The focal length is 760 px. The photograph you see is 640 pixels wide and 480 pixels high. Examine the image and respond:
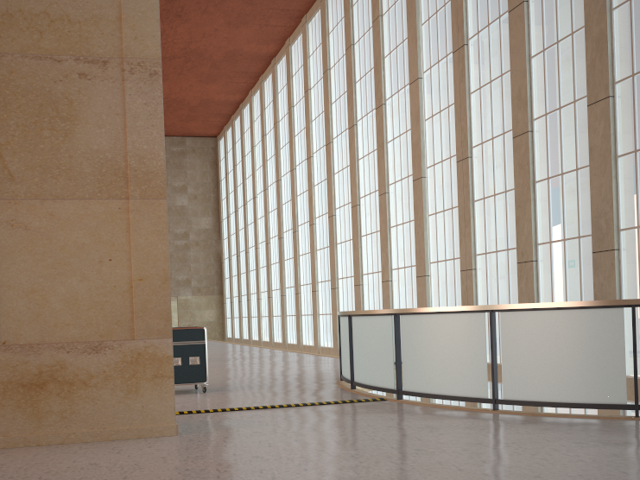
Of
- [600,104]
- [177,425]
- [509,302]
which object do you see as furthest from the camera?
[509,302]

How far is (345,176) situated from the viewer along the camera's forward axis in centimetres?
3587

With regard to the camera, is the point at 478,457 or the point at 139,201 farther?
the point at 139,201

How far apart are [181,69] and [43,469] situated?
1675 inches

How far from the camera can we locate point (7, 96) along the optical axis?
35.7ft

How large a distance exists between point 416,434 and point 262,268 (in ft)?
137

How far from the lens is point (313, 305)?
40.3m

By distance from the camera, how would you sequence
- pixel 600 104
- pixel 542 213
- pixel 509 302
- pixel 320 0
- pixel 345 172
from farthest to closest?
pixel 320 0 → pixel 345 172 → pixel 509 302 → pixel 542 213 → pixel 600 104

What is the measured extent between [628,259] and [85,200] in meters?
12.4

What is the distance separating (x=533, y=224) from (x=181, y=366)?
10.3 metres

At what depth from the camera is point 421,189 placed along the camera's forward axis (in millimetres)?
27774

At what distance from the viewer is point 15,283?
34.9 feet

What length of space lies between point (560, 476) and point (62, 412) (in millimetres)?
6790

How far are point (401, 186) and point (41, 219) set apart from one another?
66.8 feet

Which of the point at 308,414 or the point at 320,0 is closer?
the point at 308,414

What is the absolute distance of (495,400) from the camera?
12.6 meters

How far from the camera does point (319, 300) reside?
131ft

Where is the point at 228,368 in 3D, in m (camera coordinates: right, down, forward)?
(-3.12, 4.36, 25.66)

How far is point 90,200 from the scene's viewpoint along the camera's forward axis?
11.1m

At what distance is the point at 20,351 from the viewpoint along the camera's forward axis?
10512mm

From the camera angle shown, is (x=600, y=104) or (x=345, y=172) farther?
(x=345, y=172)

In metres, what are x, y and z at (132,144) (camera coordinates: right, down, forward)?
(-2.76, -1.40, 11.31)

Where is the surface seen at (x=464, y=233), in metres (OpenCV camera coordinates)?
(4.57, -0.18, 24.77)
